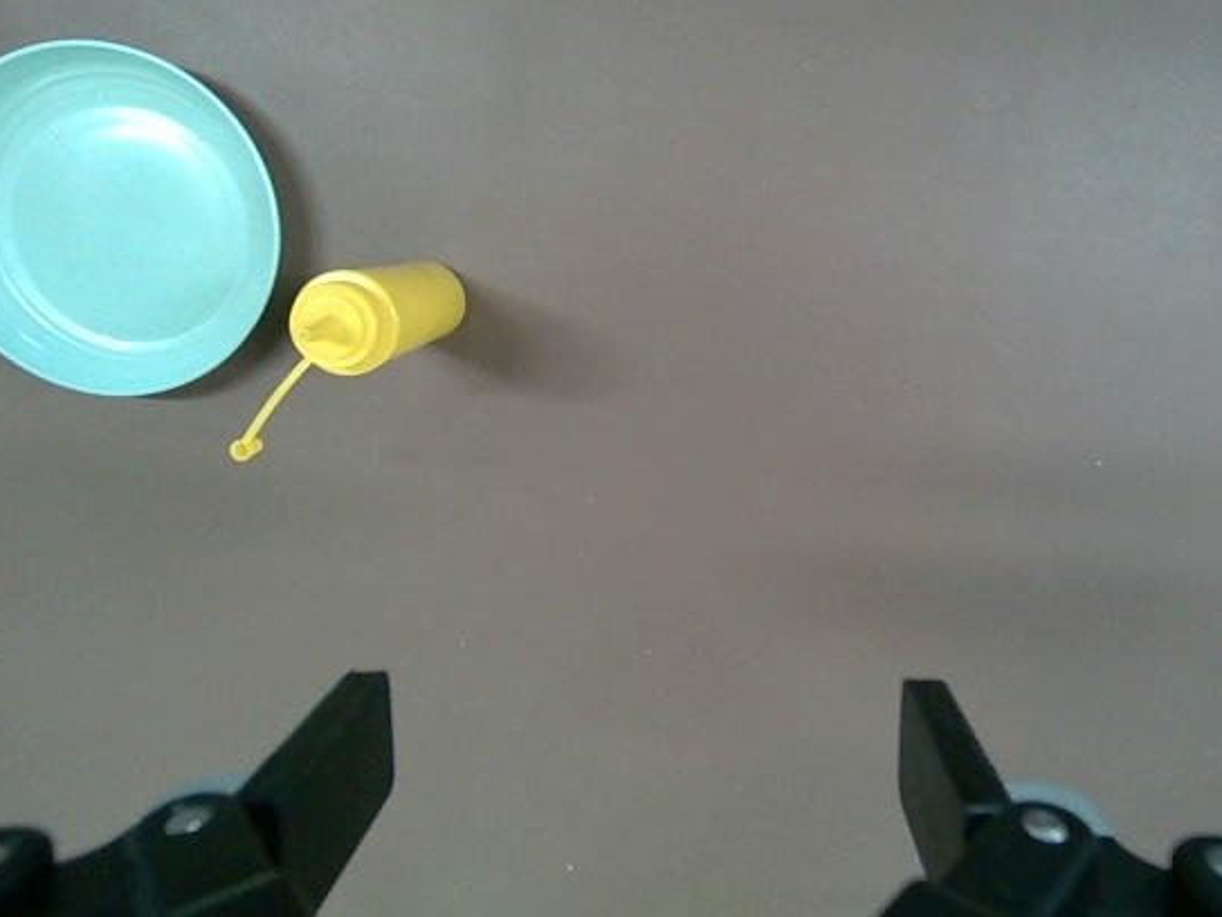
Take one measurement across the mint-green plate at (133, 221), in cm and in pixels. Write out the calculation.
Physical size ≈ 19.5 cm
Edge pixels: (133, 50), (133, 394)
Apparent size = 394 - 50 = 344 px
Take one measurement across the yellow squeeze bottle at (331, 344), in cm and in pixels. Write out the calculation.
Physical size ≈ 4.1 cm
Edge pixels: (299, 293), (349, 373)
Apparent size = √((349 - 299)² + (373 - 293)²) = 94 px
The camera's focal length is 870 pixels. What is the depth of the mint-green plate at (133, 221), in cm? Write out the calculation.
Distance = focal length · physical size / apparent size = 870 · 19.5 / 344 = 49.3 cm
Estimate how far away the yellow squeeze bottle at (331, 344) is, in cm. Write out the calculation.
Distance = focal length · physical size / apparent size = 870 · 4.1 / 94 = 37.9 cm
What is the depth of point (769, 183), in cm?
51.6
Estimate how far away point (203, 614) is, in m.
0.559
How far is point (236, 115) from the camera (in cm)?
50.3
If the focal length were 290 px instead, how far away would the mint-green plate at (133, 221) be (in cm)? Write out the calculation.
Distance = focal length · physical size / apparent size = 290 · 19.5 / 344 = 16.4 cm
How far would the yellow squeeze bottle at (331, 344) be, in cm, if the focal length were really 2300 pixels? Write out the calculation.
Distance = focal length · physical size / apparent size = 2300 · 4.1 / 94 = 100.3 cm
